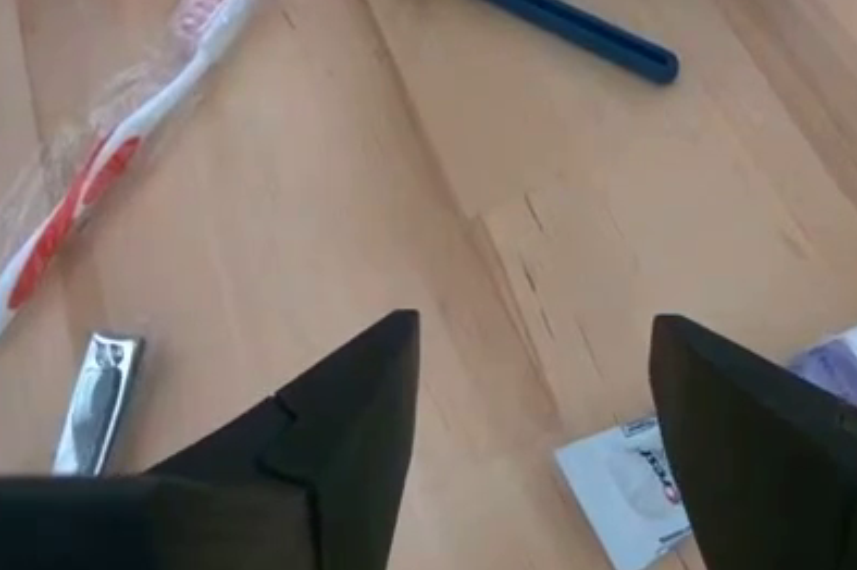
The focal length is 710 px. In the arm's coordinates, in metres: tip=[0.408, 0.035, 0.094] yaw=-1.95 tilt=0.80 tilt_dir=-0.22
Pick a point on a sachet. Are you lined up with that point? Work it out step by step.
Sachet: at (620, 488)
Spot straight below the gripper: (579, 426)
Offset right in the picture ~ 0.011 m
Offset up in the picture ~ -0.017 m
Picture right, in the arm's axes = (cos(yaw), sin(yaw)) = (cos(-1.95), sin(-1.95)) = (-0.370, -0.929)
Picture up, in the arm's axes = (-sin(yaw), cos(yaw)) = (0.929, -0.370)
Move = offset right * picture right + offset up * picture up = 0.011 * (-0.370, -0.929) + (-0.017) * (0.929, -0.370) = (-0.020, -0.004) m
Goal = tip + move = (0.408, 0.035) + (-0.020, -0.004) = (0.388, 0.031) m
Distance to move = sqrt((-0.020)**2 + (-0.004)**2) = 0.02040 m
Lined up (within 0.02 m)? 0.02040 >= 0.02, so no
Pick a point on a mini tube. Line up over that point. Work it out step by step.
Mini tube: at (838, 355)
Spot straight below the gripper: (579, 426)
Offset right in the picture ~ 0.068 m
Offset up in the picture ~ 0.013 m
Picture right, in the arm's axes = (cos(yaw), sin(yaw)) = (cos(-1.95), sin(-1.95)) = (-0.370, -0.929)
Picture up, in the arm's axes = (-sin(yaw), cos(yaw)) = (0.929, -0.370)
Move = offset right * picture right + offset up * picture up = 0.068 * (-0.370, -0.929) + 0.013 * (0.929, -0.370) = (-0.013, -0.068) m
Goal = tip + move = (0.408, 0.035) + (-0.013, -0.068) = (0.395, -0.033) m
Distance to move = sqrt((-0.013)**2 + (-0.068)**2) = 0.069 m
Lined up before moving (within 0.02 m)? 0.069 >= 0.02, so no
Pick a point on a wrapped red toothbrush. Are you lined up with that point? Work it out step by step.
Wrapped red toothbrush: at (109, 168)
Spot straight below the gripper: (579, 426)
Offset right in the picture ~ -0.161 m
Offset up in the picture ~ 0.091 m
Picture right, in the arm's axes = (cos(yaw), sin(yaw)) = (cos(-1.95), sin(-1.95)) = (-0.370, -0.929)
Picture up, in the arm's axes = (-sin(yaw), cos(yaw)) = (0.929, -0.370)
Move = offset right * picture right + offset up * picture up = -0.161 * (-0.370, -0.929) + 0.091 * (0.929, -0.370) = (0.144, 0.116) m
Goal = tip + move = (0.408, 0.035) + (0.144, 0.116) = (0.552, 0.151) m
Distance to move = sqrt(0.144**2 + 0.116**2) = 0.185 m
Lined up (within 0.02 m)? 0.185 >= 0.02, so no
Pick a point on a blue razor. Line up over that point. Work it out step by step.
Blue razor: at (533, 7)
Spot straight below the gripper: (579, 426)
Offset right in the picture ~ -0.008 m
Offset up in the picture ~ 0.144 m
Picture right, in the arm's axes = (cos(yaw), sin(yaw)) = (cos(-1.95), sin(-1.95)) = (-0.370, -0.929)
Picture up, in the arm's axes = (-sin(yaw), cos(yaw)) = (0.929, -0.370)
Move = offset right * picture right + offset up * picture up = -0.008 * (-0.370, -0.929) + 0.144 * (0.929, -0.370) = (0.137, -0.046) m
Goal = tip + move = (0.408, 0.035) + (0.137, -0.046) = (0.545, -0.011) m
Distance to move = sqrt(0.137**2 + (-0.046)**2) = 0.145 m
Lined up before moving (within 0.02 m)? 0.145 >= 0.02, so no
